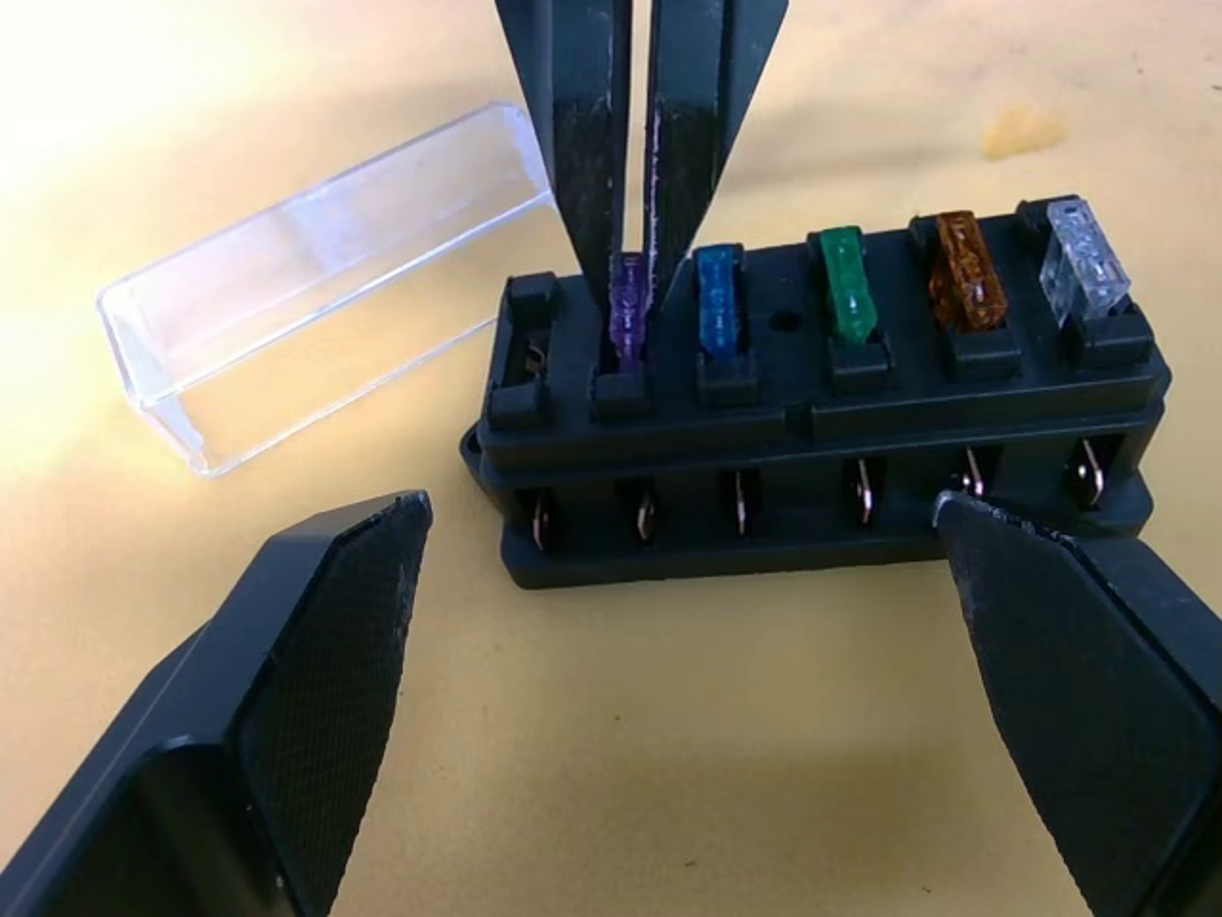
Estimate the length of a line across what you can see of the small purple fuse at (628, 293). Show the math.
Physical size ~ 1.7 cm
Edges: (628, 253), (628, 369)
Apparent size = 369 - 253 = 116 px
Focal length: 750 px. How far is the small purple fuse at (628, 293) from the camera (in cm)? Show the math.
Depth = focal length * physical size / apparent size = 750 * 1.7 / 116 = 11.0 cm
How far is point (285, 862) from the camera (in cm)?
6.1
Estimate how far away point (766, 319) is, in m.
0.110
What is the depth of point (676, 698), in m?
0.110
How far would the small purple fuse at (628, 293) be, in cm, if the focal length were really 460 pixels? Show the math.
Depth = focal length * physical size / apparent size = 460 * 1.7 / 116 = 6.7 cm
